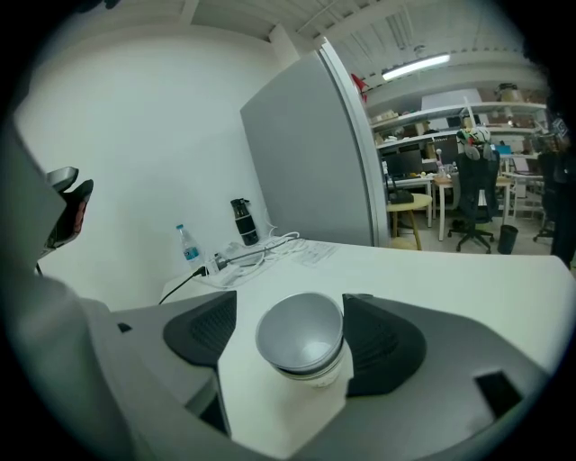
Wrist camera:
Comparing how far point column 267, row 256 and point column 274, row 292 are from the camera, the farther is point column 267, row 256.
Seen from the camera, of point column 310, row 219 and point column 410, row 262 the further one is point column 310, row 219.
Point column 293, row 101 is at a depth of 42.3 centimetres.
The vector from point column 307, row 242 to point column 293, row 101 has a length of 57.5 centimetres.
distance from point column 283, row 161 to point column 310, row 219 is roughly 28.4 centimetres
From the lens, point column 307, row 242 is about 53.9 centimetres away.
In this image, the depth of point column 283, row 161 is roughly 56.8 centimetres.
